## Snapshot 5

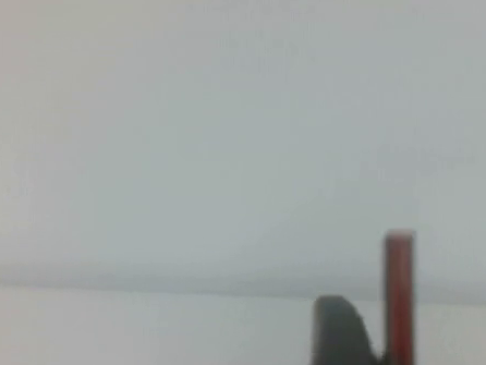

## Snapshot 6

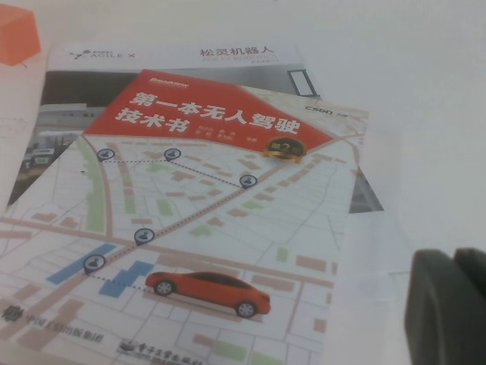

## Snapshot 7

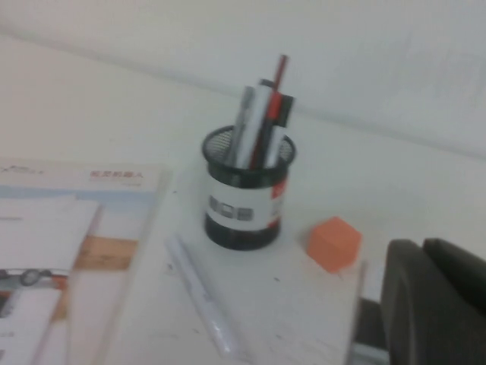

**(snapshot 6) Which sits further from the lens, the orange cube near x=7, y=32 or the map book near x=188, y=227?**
The orange cube

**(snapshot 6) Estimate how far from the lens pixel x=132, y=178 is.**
329 mm

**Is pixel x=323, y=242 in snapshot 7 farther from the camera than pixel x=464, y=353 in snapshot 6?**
Yep

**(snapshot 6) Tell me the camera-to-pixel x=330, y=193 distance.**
335 mm

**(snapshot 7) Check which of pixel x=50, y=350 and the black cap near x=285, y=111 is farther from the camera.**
The black cap near x=285, y=111

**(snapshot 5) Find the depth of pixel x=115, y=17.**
431 mm

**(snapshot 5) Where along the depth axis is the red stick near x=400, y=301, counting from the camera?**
173 mm

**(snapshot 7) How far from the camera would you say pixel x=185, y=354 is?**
370 mm

